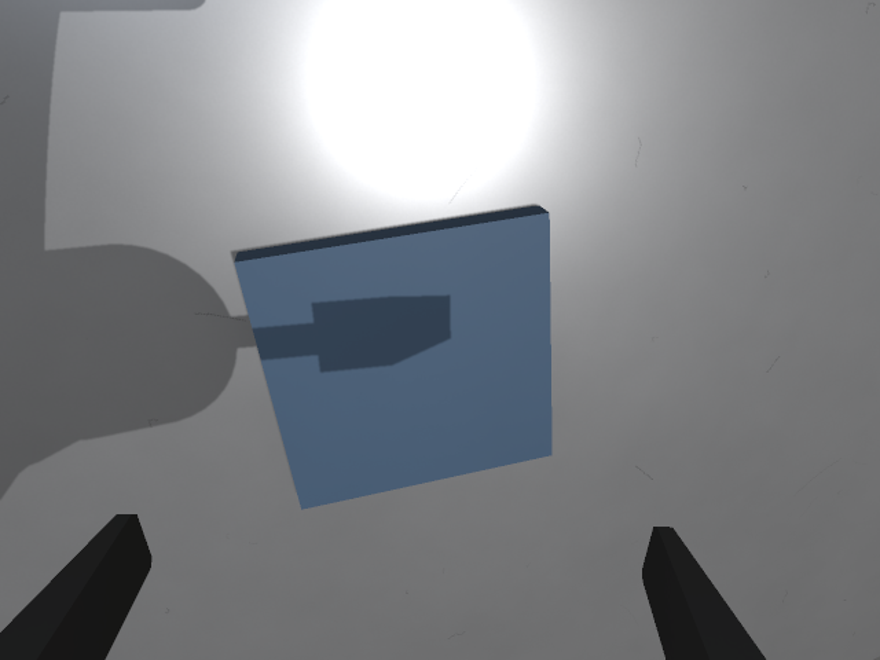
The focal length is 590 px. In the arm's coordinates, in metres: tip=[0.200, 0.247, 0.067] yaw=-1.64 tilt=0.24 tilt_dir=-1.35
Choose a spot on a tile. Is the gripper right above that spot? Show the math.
Tile: at (406, 351)
Where the gripper would land: (356, 333)
Offset right in the picture: about 0.017 m
Offset up in the picture: about -0.008 m
Picture right, in the arm's axes = (cos(yaw), sin(yaw)) = (cos(-1.64), sin(-1.64)) = (-0.069, -0.998)
Picture up, in the arm's axes = (-sin(yaw), cos(yaw)) = (0.998, -0.069)
Move = offset right * picture right + offset up * picture up = 0.017 * (-0.069, -0.998) + (-0.008) * (0.998, -0.069) = (-0.009, -0.016) m
New position = tip + move = (0.200, 0.247) + (-0.009, -0.016) = (0.191, 0.231) m
Distance to move = sqrt((-0.009)^2 + (-0.016)^2) = 0.018 m
Lined up (within 0.02 m)? 0.018 < 0.02, so yes
